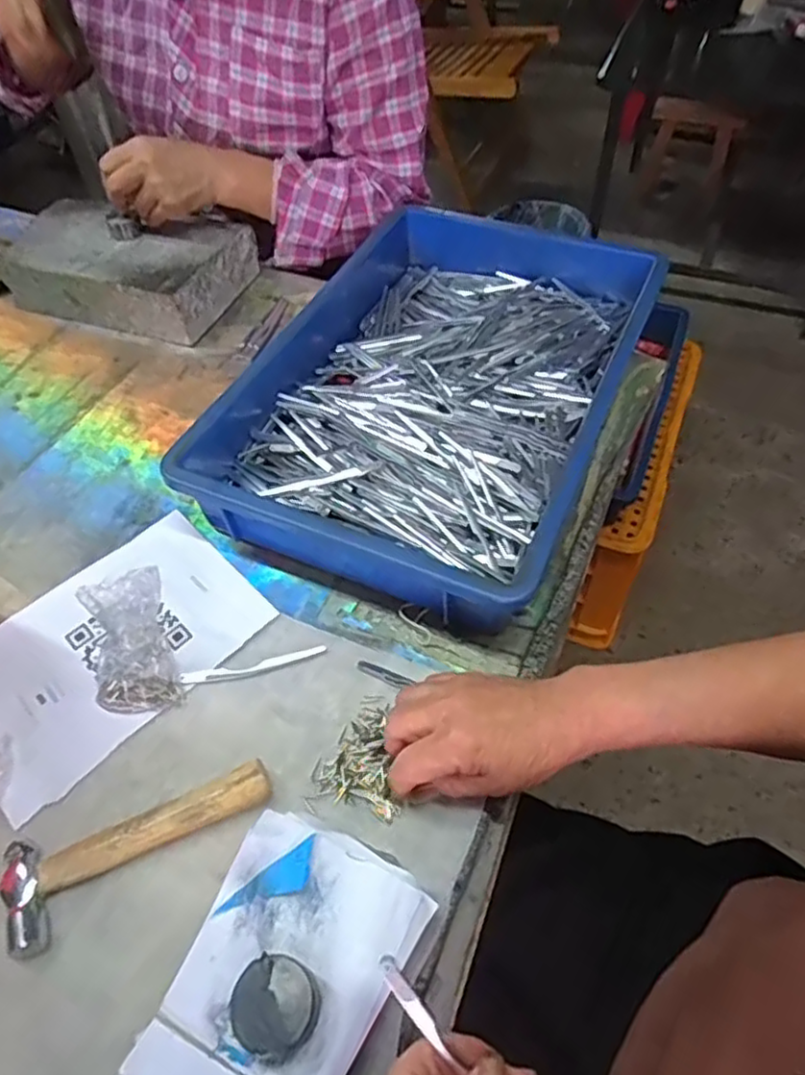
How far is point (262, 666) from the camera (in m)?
0.481
